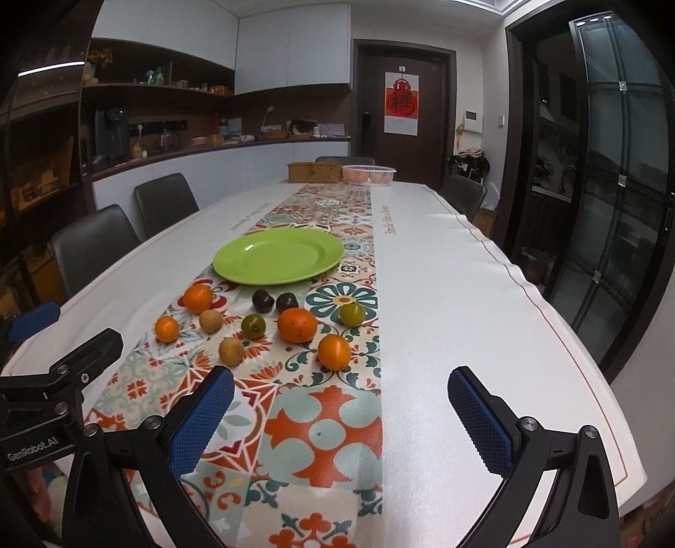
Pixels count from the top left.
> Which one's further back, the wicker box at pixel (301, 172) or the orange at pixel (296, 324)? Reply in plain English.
The wicker box is the farther one.
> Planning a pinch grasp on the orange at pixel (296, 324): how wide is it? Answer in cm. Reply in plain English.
Close to 3.9 centimetres.
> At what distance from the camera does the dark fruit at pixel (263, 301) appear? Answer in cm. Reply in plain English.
About 30.3 centimetres.
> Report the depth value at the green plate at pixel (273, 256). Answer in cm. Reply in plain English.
It's about 43.8 centimetres away.
